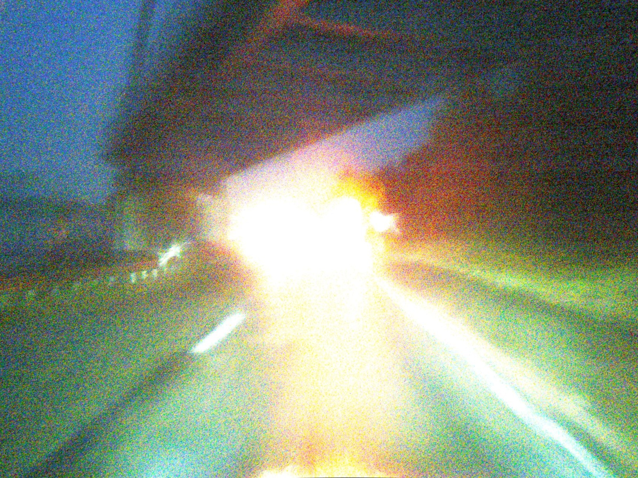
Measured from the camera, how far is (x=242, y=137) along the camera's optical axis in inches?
1226

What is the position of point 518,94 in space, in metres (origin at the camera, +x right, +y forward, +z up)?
(7.71, 24.58, 5.35)

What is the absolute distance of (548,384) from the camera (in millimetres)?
6152

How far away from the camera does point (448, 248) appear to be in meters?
32.9

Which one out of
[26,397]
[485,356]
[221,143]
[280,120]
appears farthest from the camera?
[221,143]

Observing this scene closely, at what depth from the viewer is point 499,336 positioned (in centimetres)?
862

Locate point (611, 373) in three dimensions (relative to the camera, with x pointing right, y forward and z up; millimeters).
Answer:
(2916, 6296, -1272)

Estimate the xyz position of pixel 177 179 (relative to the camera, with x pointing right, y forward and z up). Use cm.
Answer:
(-910, 4199, 364)

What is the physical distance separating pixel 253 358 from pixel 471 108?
28.8 m

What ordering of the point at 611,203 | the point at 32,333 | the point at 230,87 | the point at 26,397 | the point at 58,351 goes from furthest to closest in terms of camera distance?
the point at 611,203
the point at 230,87
the point at 32,333
the point at 58,351
the point at 26,397

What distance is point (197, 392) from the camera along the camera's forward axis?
6348 millimetres

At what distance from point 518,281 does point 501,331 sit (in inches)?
356

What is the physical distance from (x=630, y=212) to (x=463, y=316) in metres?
12.6

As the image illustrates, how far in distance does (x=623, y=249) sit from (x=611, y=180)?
688 cm

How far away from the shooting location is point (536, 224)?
27.4 m

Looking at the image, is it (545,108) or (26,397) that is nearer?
(26,397)

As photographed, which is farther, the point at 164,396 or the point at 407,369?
the point at 407,369

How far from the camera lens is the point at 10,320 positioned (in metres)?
11.7

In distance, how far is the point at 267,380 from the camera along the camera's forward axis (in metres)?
6.85

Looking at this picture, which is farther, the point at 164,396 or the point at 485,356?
the point at 485,356

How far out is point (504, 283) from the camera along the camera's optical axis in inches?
700

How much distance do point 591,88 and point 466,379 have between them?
17.3 meters

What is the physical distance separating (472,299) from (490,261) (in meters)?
12.7
